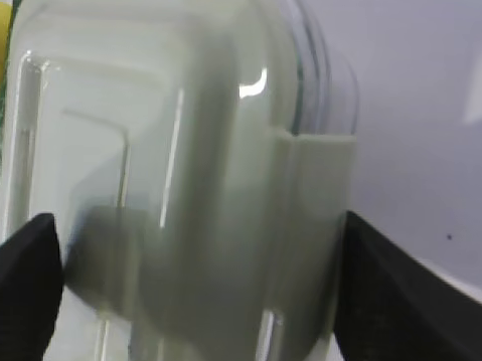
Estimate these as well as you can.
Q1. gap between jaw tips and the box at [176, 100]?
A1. ~45 millimeters.

